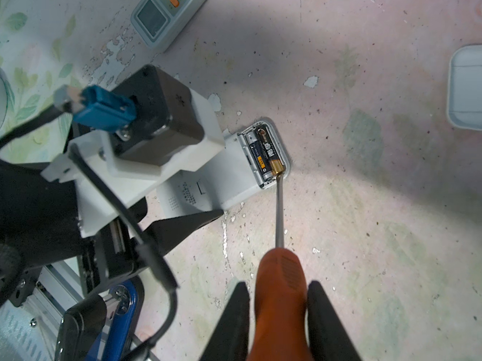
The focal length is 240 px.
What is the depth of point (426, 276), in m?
0.185
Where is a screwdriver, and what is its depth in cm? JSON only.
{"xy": [281, 302], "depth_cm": 7.7}
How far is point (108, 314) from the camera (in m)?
0.235
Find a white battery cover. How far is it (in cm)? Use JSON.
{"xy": [472, 87], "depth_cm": 17.9}
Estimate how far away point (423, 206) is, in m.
0.187
